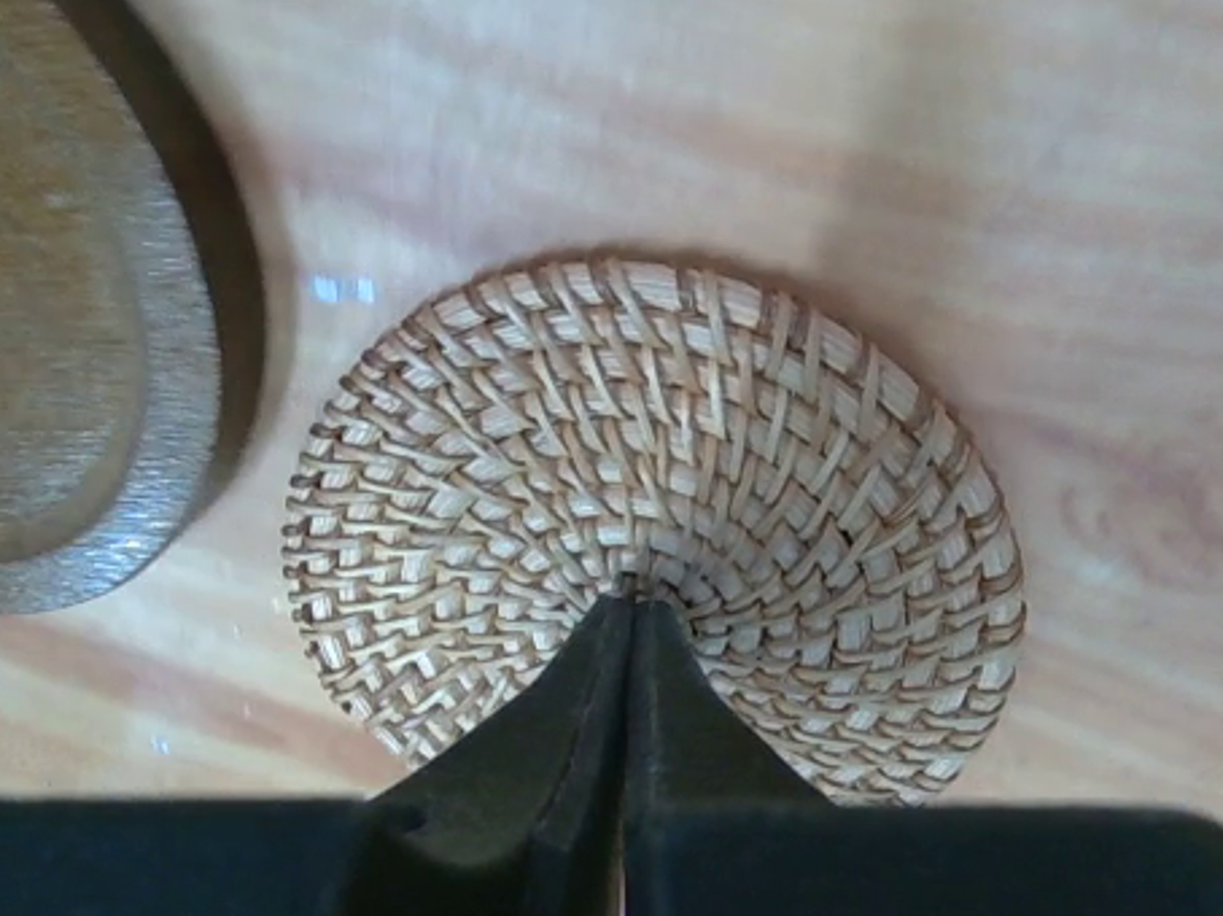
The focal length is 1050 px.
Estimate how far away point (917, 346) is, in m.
0.124
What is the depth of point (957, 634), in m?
0.142
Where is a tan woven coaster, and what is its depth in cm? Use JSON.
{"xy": [575, 427], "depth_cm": 13.8}
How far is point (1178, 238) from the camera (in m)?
0.113
